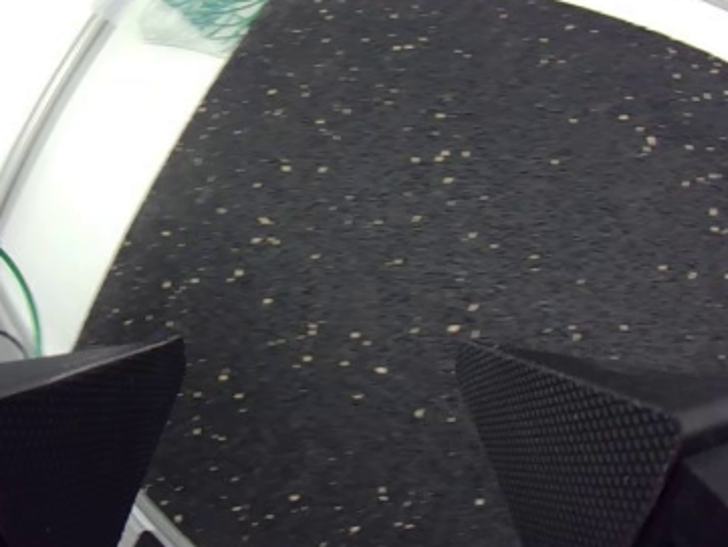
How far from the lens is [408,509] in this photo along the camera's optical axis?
29.4 centimetres

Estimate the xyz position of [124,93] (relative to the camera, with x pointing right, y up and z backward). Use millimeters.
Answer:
(-330, 245, -536)

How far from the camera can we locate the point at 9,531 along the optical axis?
0.039 metres

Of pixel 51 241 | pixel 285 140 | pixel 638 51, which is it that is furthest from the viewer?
pixel 51 241

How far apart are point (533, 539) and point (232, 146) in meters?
0.419

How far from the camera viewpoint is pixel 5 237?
585 mm

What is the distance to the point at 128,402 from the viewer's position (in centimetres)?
7.3

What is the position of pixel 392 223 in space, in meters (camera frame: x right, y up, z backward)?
(0.022, 0.038, -0.347)

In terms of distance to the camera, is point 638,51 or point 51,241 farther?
point 51,241

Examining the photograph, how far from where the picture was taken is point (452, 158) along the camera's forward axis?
1.118 ft

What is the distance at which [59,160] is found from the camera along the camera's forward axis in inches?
22.19

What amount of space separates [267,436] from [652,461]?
13.19 inches

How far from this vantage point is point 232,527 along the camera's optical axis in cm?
33.4

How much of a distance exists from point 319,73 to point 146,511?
0.450 metres

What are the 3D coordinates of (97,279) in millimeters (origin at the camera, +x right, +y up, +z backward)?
(-305, -12, -466)

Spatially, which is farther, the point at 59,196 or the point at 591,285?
the point at 59,196

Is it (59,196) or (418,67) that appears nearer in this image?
(418,67)

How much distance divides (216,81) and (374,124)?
0.207 meters

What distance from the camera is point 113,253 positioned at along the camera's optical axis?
0.465m

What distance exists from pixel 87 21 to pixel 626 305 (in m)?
0.844

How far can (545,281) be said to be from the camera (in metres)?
0.298

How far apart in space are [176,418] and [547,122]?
15.73 inches

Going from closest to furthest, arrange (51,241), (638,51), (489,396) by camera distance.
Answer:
(489,396), (638,51), (51,241)
